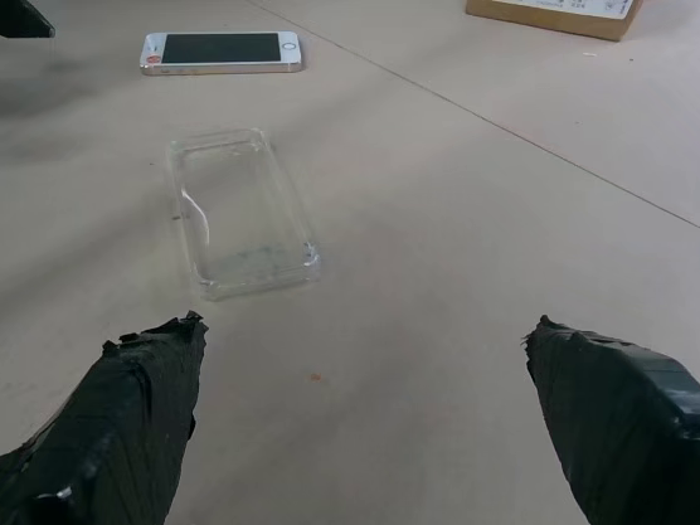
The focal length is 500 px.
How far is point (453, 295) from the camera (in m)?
0.22
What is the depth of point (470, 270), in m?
0.23
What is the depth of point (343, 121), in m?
0.32
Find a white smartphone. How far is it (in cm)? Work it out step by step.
Location: (197, 53)
Edge pixels: (141, 54), (300, 52)
Apparent span = sqrt((300 - 141)**2 + (54 - 52)**2) = 159 px
Physical span ~ 11.7 cm
Depth = focal length * physical span / apparent span = 500 * 11.7 / 159 = 36.8 cm
